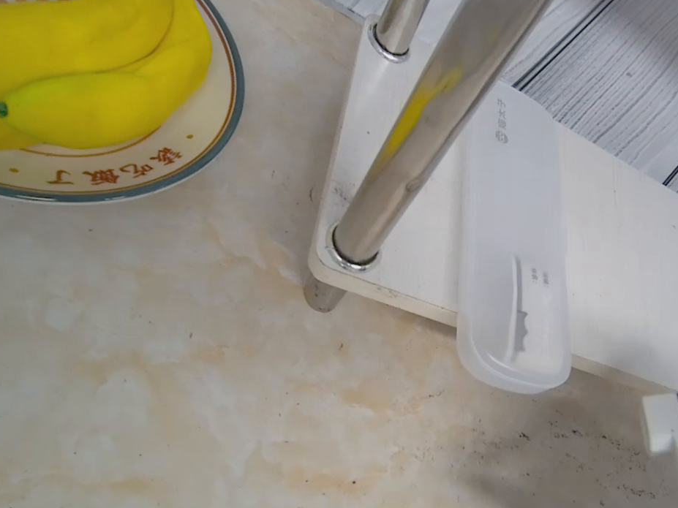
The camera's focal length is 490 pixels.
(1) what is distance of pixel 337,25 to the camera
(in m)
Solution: ~0.444 m.
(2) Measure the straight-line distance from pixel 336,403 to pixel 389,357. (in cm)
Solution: ~4.8 cm.
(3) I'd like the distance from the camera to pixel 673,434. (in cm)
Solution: ~22.7 cm.
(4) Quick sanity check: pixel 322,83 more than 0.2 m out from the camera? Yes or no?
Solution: Yes.
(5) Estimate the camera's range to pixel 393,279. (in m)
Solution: ~0.277 m.
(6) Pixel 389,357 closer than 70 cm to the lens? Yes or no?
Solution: Yes.
